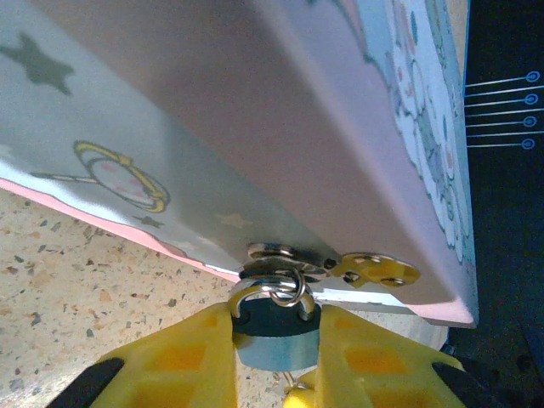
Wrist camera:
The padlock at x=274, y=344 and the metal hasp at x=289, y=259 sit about 2.3cm from each other.
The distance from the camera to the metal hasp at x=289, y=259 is 8.0cm.
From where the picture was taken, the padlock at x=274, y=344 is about 8.4cm away.
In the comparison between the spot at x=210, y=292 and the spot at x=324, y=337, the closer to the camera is the spot at x=324, y=337.
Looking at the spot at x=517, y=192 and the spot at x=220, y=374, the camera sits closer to the spot at x=220, y=374.
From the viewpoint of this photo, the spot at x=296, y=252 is 8.1cm away.
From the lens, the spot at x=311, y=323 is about 8.7cm away.
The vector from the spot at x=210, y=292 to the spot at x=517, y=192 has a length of 59.9cm.
